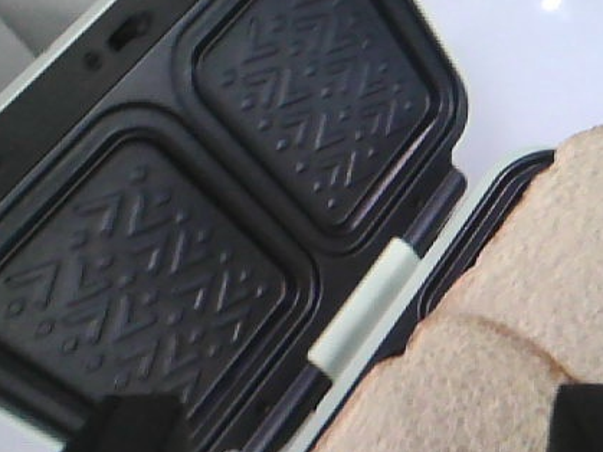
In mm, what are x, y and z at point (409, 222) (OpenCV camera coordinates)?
(55, -2, 358)

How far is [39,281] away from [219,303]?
7.5 centimetres

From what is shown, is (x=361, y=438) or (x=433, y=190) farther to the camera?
(x=433, y=190)

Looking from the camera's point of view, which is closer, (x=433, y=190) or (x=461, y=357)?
(x=461, y=357)

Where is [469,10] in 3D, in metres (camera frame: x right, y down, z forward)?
(0.136, -0.174, 0.573)

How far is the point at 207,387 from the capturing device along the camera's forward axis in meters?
0.31

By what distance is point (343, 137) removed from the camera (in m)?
0.33

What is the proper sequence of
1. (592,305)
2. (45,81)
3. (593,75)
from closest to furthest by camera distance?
1. (45,81)
2. (592,305)
3. (593,75)

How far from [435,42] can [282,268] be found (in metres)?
0.14

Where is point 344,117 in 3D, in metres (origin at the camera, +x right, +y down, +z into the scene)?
(0.020, -0.051, 0.331)

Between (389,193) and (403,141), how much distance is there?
0.03m

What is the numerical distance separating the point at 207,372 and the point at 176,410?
0.21 meters

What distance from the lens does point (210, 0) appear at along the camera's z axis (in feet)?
0.92

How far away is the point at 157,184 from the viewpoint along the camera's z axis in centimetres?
28.3

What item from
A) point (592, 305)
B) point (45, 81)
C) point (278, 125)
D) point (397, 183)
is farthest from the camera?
point (397, 183)

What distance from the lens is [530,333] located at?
0.28 meters

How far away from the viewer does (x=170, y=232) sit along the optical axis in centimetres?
29.0

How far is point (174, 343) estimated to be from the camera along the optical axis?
0.978ft

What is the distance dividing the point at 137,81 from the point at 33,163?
0.156 feet

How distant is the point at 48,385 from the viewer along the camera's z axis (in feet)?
0.88

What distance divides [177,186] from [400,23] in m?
0.14

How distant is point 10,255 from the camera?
25.4 centimetres

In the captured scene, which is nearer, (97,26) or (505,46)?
(97,26)
